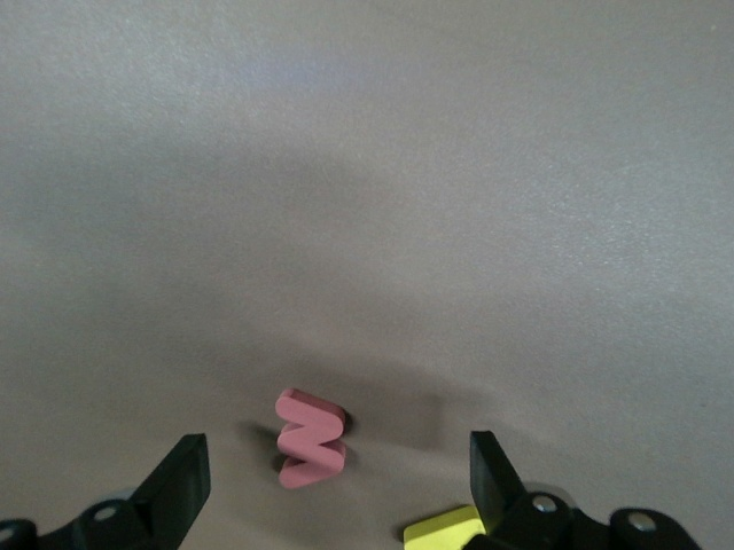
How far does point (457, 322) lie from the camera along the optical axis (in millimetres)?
159

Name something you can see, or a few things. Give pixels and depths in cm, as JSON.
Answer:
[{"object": "yellow letter", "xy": [440, 527], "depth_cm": 16.5}]

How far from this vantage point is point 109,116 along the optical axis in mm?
154

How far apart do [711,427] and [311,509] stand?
0.153 m

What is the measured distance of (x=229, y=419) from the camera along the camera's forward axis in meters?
0.170

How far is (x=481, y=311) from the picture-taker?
0.158 m

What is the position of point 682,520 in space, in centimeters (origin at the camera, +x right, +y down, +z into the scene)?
(11.9, 9.2, 16.7)

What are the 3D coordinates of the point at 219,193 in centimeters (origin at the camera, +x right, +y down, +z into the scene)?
(-5.3, -3.0, 15.6)

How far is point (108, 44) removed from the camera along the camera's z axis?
0.150m

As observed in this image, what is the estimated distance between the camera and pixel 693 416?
16.0 cm

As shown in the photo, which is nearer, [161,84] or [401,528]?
[161,84]

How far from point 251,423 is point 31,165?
0.406ft

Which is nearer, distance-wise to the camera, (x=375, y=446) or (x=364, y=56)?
(x=364, y=56)

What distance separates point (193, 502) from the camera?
135 mm

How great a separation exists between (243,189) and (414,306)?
73 millimetres

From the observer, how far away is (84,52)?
15.1 centimetres

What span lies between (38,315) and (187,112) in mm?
97
